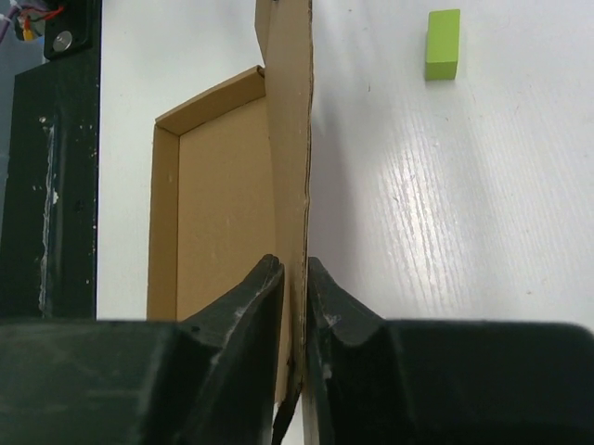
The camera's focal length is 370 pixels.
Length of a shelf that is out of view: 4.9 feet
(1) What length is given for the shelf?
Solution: The shelf's length is given as 4.9 feet.
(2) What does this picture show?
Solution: A dark gripper holds the edge of a brown cardboard box or flap over a white surface, with a small green block lying nearby.
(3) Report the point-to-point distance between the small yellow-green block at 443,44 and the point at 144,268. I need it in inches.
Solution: 13.2 inches
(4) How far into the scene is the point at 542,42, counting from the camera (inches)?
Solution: 11.6 inches
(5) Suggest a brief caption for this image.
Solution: Gripper grasping brown cardboard
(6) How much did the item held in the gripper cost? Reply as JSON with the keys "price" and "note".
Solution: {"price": null, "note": "The photo doesn't show what it cost."}
